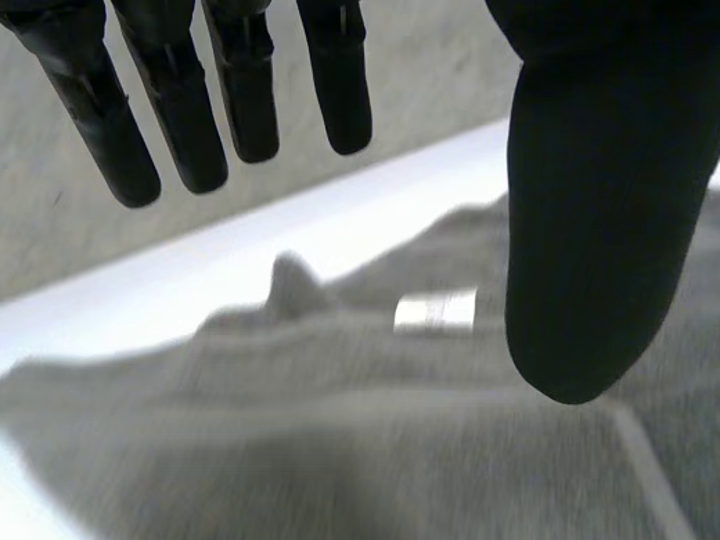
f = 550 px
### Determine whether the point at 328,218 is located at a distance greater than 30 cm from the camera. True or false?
true

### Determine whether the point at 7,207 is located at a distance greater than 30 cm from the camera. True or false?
true

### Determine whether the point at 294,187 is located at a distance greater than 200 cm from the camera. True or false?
false

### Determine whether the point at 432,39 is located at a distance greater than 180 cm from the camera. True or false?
false

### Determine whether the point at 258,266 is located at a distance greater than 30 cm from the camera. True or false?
true

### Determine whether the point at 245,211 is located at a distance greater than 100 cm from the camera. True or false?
false

